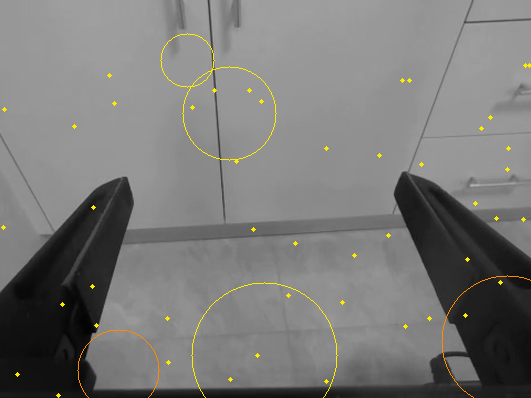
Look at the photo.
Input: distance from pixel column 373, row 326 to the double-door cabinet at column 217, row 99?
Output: Approx. 62.3 cm
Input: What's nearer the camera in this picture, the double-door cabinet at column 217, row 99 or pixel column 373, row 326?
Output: The double-door cabinet at column 217, row 99
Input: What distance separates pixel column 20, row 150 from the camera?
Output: Approx. 67.3 cm
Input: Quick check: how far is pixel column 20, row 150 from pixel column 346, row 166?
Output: Approx. 68.1 cm
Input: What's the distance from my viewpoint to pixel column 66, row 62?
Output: Approx. 57.1 cm
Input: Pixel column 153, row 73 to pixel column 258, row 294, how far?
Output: Approx. 57.5 cm
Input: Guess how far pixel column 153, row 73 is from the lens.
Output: Approx. 60.5 cm
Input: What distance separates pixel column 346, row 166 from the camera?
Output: Approx. 80.9 cm
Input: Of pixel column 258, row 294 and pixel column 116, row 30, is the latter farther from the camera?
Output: No
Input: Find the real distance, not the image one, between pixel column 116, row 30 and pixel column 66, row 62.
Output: Approx. 10.5 cm
